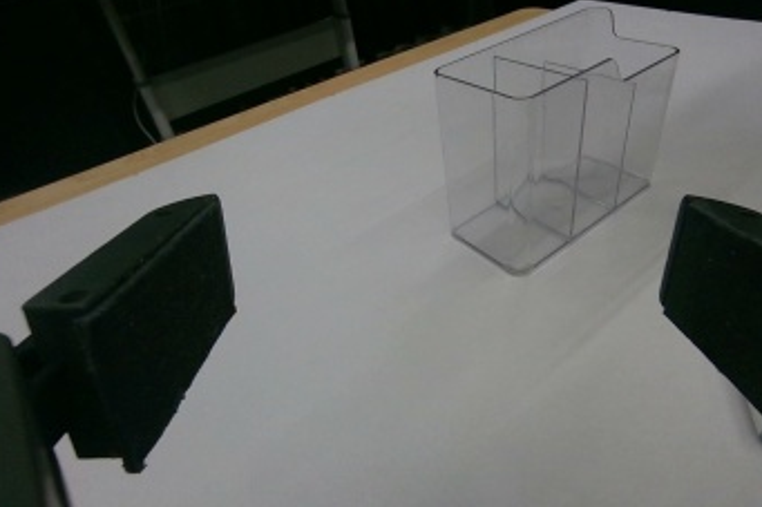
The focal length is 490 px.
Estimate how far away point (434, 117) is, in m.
0.436
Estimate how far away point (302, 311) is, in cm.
26.7
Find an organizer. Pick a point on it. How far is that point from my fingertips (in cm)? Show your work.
Where the fingertips would meet: pixel (435, 218), depth ≈ 10.8 cm
Organizer: pixel (553, 99), depth ≈ 21.0 cm
Ahead = object depth − fingertip depth = 21.0 − 10.8 = 10.2 cm
Right of the fingertips ≈ 5.6 cm
Down from the fingertips ≈ -5.6 cm
Straight-line distance = √(ahead² + right² + down²) = √(10.2² + 5.6² + (-5.6)²) = 12.9 cm
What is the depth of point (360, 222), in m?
0.326
